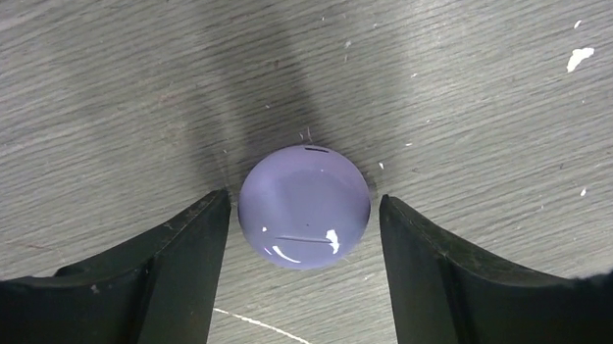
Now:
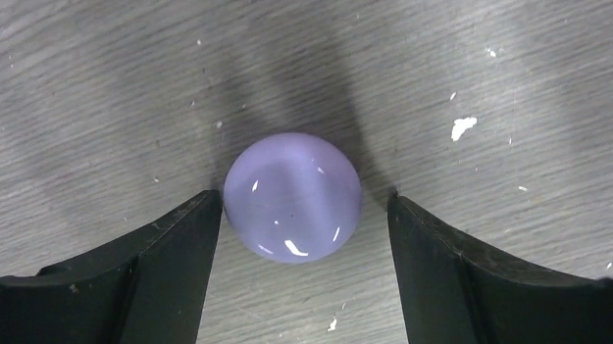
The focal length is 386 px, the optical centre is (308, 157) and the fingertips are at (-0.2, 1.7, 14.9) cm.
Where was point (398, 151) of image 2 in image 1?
[515, 81]
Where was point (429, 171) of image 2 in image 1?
[539, 102]
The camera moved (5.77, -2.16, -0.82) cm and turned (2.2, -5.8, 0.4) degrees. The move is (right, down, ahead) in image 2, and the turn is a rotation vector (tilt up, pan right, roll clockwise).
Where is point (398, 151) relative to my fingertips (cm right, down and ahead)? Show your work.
Match in image 1: (515, 81)
Lens distortion: small
Corrected for the turn = (515, 81) rotated by (-2.2, 5.8, -0.4) degrees = (566, 90)
Shift in x = 566 − 398 = 168 px
Pixels from centre = 566 − 308 = 258 px
Depth = (focal length × move right − pixels from centre × move ahead) ÷ shift = (386 × 5.77 − 258 × (-0.82)) ÷ 168 = (2227.22 − (-211.56)) ÷ 168 = 2438.78 ÷ 168 = 14.5 cm
Right of the camera = (x − centre x) × depth ÷ focal length = (398 − 308) × 14.5 ÷ 386 = 3.4 cm
Down from the camera = (y − centre y) × depth ÷ focal length = (151 − 157) × 14.5 ÷ 386 = -0.2 cm
Offset = (right, down, depth) − fingertips = (3.4, -0.2, 14.5) − (-0.2, 1.7, 14.9) = (3.6, -1.9, -0.4) cm
Would closing now pinch that exact spot? maybe
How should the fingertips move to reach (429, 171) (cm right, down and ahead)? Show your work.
Match in image 1: (539, 102)
Lens distortion: small
Corrected for the turn = (539, 102) rotated by (-2.2, 5.8, -0.4) degrees = (594, 112)
Shift in x = 594 − 429 = 165 px
Pixels from centre = 594 − 308 = 286 px
Depth = (focal length × move right − pixels from centre × move ahead) ÷ shift = (386 × 5.77 − 286 × (-0.82)) ÷ 165 = (2227.22 − (-234.52)) ÷ 165 = 2461.74 ÷ 165 = 14.9 cm
Right of the camera = (x − centre x) × depth ÷ focal length = (429 − 308) × 14.9 ÷ 386 = 4.7 cm
Down from the camera = (y − centre y) × depth ÷ focal length = (171 − 157) × 14.9 ÷ 386 = 0.5 cm
Offset = (right, down, depth) − fingertips = (4.7, 0.5, 14.9) − (-0.2, 1.7, 14.9) = (4.9, -1.2, 0.0) cm
Would closing now pinch that exact spot? maybe
